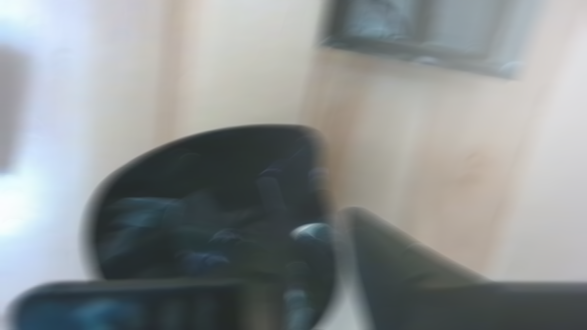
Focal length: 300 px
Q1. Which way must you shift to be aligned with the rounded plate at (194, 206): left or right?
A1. left

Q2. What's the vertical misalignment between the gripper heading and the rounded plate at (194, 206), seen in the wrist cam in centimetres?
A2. up: 0.8 cm

